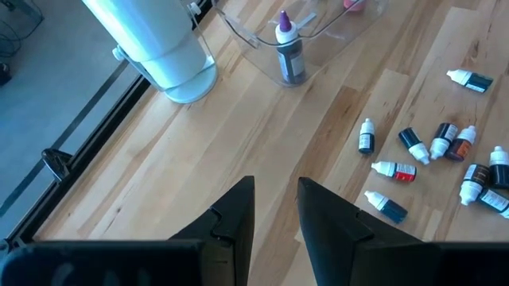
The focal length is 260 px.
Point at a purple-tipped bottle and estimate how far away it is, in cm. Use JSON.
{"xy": [287, 32], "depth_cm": 32.7}
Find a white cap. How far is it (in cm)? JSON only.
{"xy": [495, 157], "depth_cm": 29.0}
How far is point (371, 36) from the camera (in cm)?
41.5
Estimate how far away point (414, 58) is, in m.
0.381
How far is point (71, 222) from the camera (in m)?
0.408
